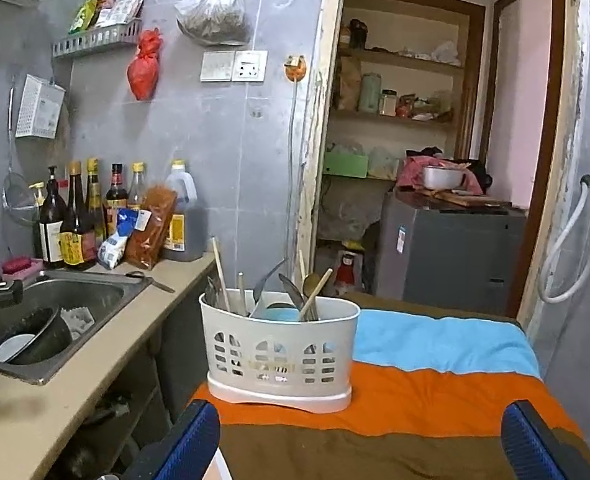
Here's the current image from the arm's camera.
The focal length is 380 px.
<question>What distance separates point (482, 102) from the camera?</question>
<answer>Around 1.918m.</answer>
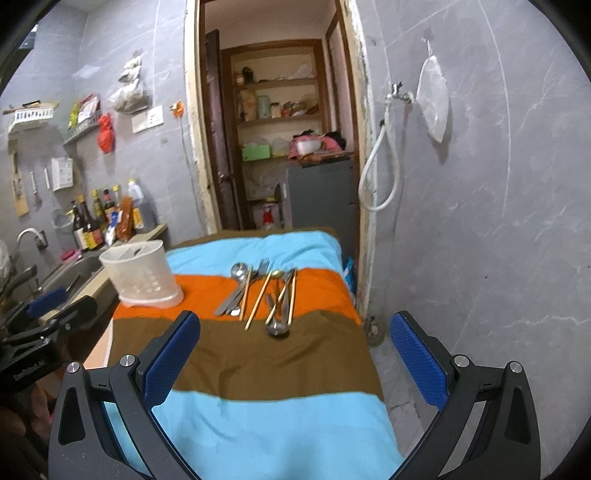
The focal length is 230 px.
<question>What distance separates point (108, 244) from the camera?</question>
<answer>Around 0.784m.</answer>
